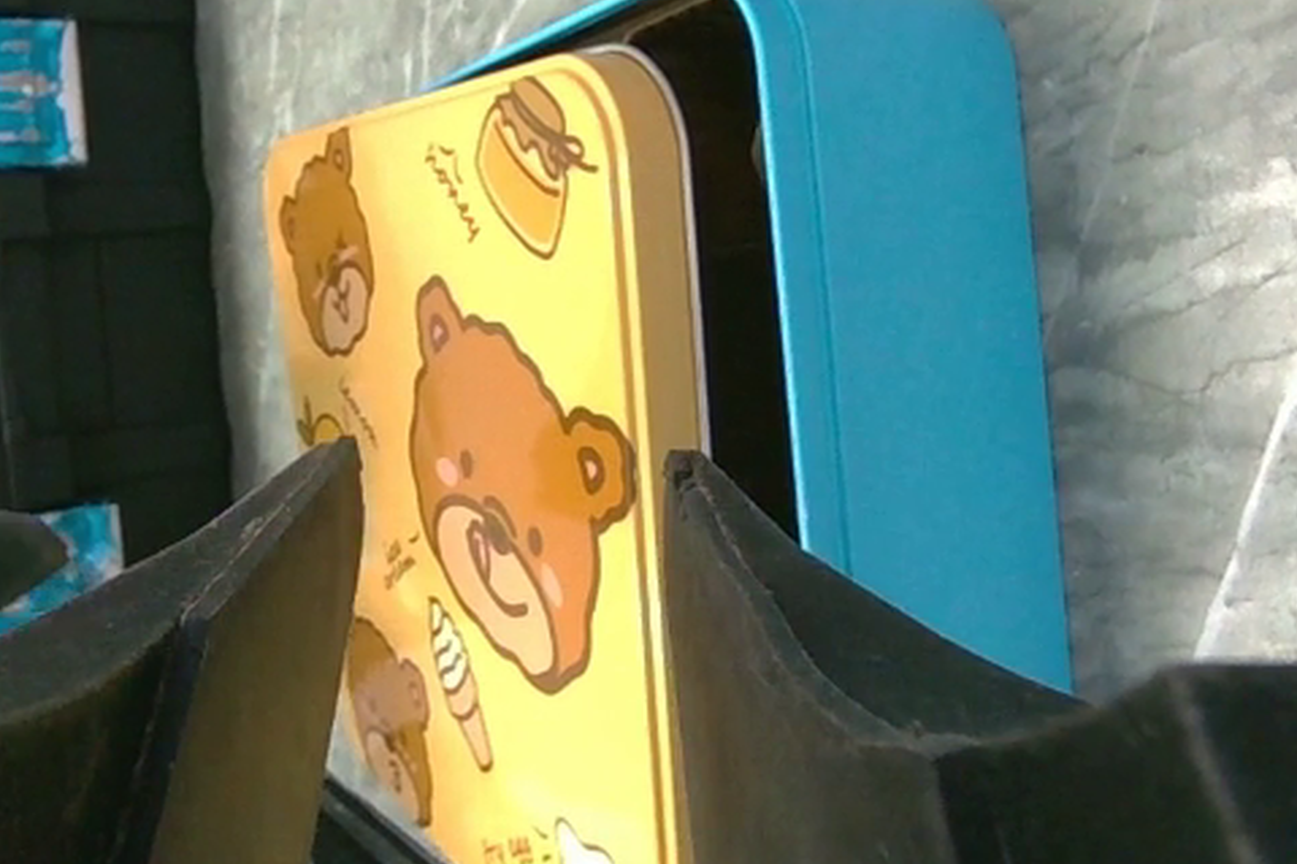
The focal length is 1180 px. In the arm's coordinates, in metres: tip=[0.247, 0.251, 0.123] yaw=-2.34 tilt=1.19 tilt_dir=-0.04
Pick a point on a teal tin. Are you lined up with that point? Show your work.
Teal tin: pixel (835, 66)
Where the gripper would land, going straight down: (859, 423)
Error right in the image ≈ -0.008 m
Error up in the image ≈ 0.055 m
Image right, in the arm's axes = (cos(yaw), sin(yaw)) = (cos(-2.34), sin(-2.34)) = (-0.696, -0.718)
Image up, in the arm's axes = (-sin(yaw), cos(yaw)) = (0.718, -0.696)
Move = error right × image right + error up × image up = -0.008 × (-0.696, -0.718) + 0.055 × (0.718, -0.696) = (0.045, -0.033) m
Target = tip + move = (0.247, 0.251) + (0.045, -0.033) = (0.292, 0.218) m
Distance to move = √(0.045² + (-0.033)²) = 0.056 m
Lined up (within 0.02 m)? 0.056 ≥ 0.02, so no
